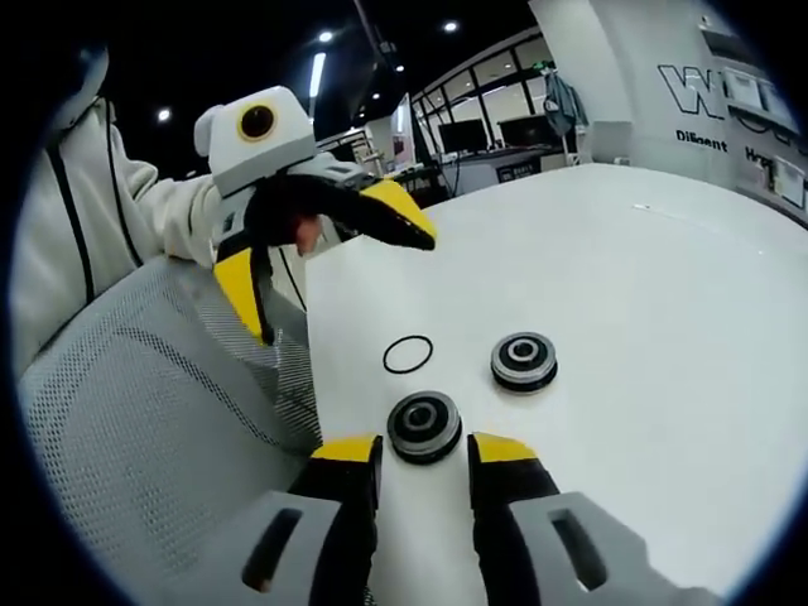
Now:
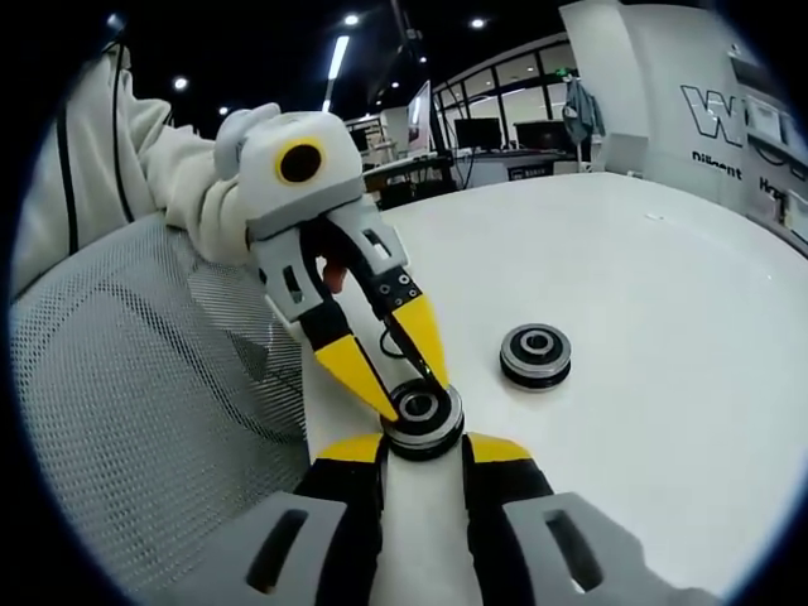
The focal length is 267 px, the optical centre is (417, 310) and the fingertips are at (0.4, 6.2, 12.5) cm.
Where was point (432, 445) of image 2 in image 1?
[433, 450]
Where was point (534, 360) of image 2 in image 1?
[522, 367]
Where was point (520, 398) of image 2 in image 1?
[513, 402]
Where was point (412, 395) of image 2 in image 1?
[414, 408]
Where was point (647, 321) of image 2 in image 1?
[633, 314]
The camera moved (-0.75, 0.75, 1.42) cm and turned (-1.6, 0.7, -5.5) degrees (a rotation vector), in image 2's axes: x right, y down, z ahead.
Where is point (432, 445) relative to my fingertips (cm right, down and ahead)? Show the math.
Same point in image 1: (433, 450)
Lens distortion: too large to triangulate
Estimated depth ≈ 11.0 cm
Right of the camera ≈ 0.6 cm
Down from the camera ≈ 6.1 cm
Offset = (right, down, depth) − fingertips = (0.6, 6.1, 11.0) − (0.4, 6.2, 12.5) = (0.2, -0.1, -1.5) cm
Between the fingers? yes
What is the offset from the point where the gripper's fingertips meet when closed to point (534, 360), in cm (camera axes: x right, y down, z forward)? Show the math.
Same point in image 1: (522, 367)
Lens distortion: too large to triangulate
Estimated depth ≈ 13.3 cm
Right of the camera ≈ 6.3 cm
Down from the camera ≈ 2.7 cm
Offset = (right, down, depth) − fingertips = (6.3, 2.7, 13.3) − (0.4, 6.2, 12.5) = (5.9, -3.5, 0.8) cm
Between the fingers? no
